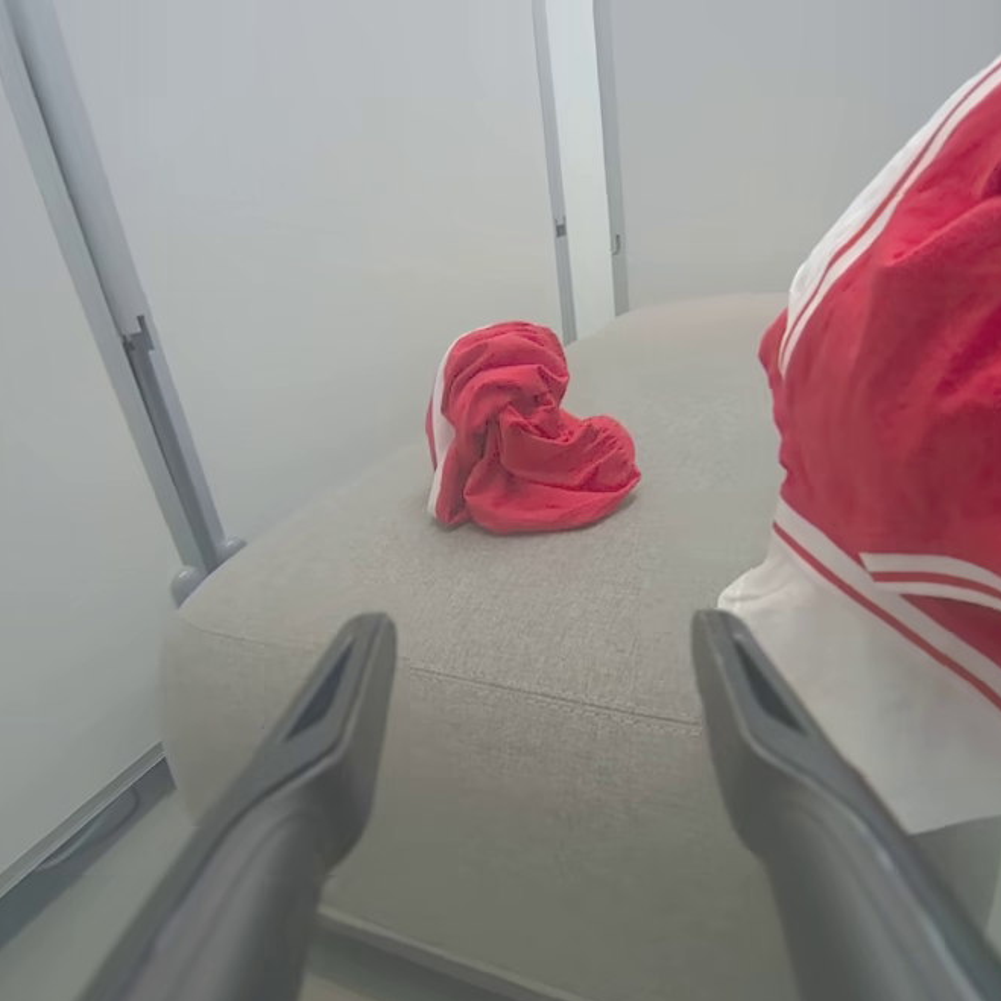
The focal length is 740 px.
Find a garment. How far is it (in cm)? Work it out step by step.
Pixel: (532, 461)
Endpoints: (529, 323), (534, 530)
Apparent span = √((534 − 529)² + (530 − 323)²) = 207 px
Real span ≈ 12.6 cm
Distance from the camera = focal length × real span / apparent span = 740 × 12.6 / 207 = 45.0 cm
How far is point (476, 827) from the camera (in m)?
0.39
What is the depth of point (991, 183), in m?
0.17
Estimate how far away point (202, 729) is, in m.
0.47
